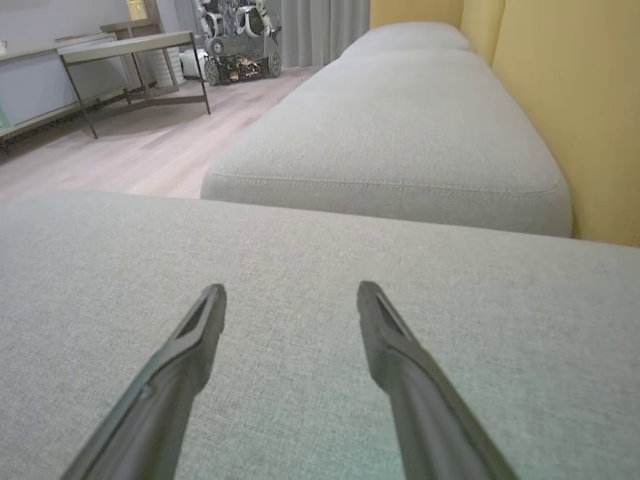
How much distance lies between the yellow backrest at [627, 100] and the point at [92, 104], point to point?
Approx. 3.108 metres.
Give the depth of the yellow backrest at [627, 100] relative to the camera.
Approx. 0.416 metres.
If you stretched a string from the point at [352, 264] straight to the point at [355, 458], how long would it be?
Approx. 0.139 metres.
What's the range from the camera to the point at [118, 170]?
Approx. 1.480 metres.
